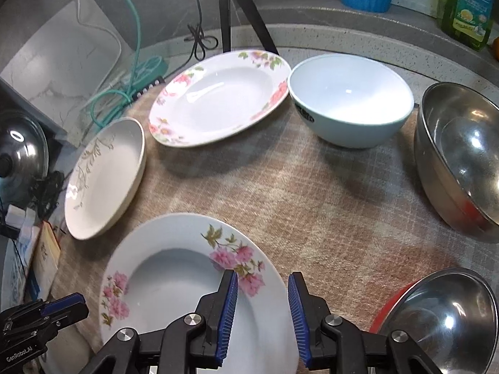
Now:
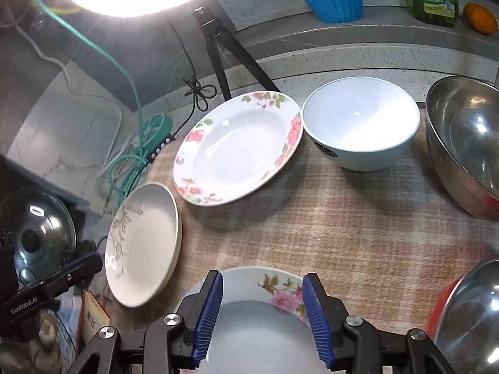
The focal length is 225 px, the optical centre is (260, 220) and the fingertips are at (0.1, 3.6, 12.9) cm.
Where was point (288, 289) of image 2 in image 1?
[230, 245]
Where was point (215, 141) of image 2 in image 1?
[200, 89]
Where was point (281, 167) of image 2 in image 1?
[255, 121]
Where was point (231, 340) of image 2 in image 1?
[163, 289]
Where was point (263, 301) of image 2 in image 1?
[202, 253]
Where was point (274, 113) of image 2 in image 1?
[266, 73]
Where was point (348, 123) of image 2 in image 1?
[337, 98]
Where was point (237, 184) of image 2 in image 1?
[208, 132]
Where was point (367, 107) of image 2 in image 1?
[361, 87]
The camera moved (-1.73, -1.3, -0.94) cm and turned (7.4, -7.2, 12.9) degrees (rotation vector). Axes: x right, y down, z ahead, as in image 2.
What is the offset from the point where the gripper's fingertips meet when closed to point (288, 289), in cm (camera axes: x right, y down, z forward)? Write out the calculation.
Same point in image 1: (230, 245)
Lens distortion: too large to triangulate
Depth by eye ~ 17.4 cm
Right of the camera ~ 2.2 cm
Down from the camera ~ 5.6 cm
Offset = (right, down, depth) - fingertips = (2.2, 5.6, 17.4) - (0.1, 3.6, 12.9) = (2.1, 2.0, 4.5) cm
Between the fingers? no
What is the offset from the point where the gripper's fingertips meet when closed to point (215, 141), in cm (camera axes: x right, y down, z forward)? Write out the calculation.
Same point in image 1: (200, 89)
Lens distortion: too large to triangulate
Depth by eye ~ 30.0 cm
Right of the camera ~ -6.3 cm
Down from the camera ~ -11.2 cm
Offset = (right, down, depth) - fingertips = (-6.3, -11.2, 30.0) - (0.1, 3.6, 12.9) = (-6.4, -14.8, 17.1) cm
Between the fingers? no
